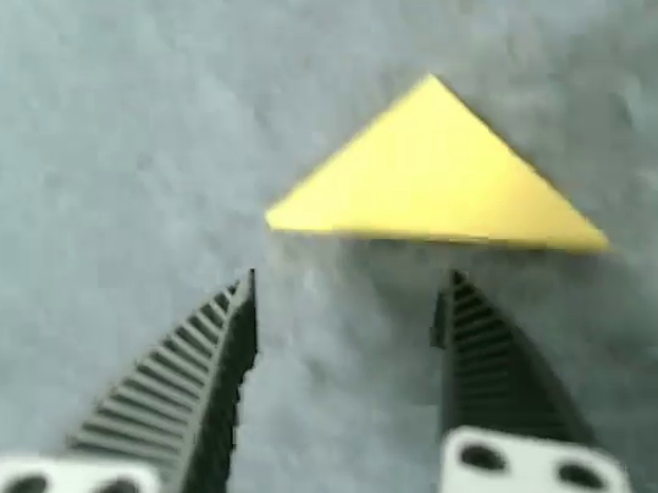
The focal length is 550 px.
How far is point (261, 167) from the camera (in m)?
0.17
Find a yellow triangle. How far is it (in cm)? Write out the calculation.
Location: (441, 173)
Opposite edges: (436, 242), (446, 86)
Apparent size = sqrt((446 - 436)^2 + (242 - 86)^2) = 156 px
True size ≈ 4.0 cm
Depth = focal length * true size / apparent size = 550 * 4.0 / 156 = 14.1 cm
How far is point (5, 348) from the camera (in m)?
0.19
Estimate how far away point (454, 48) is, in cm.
15.6
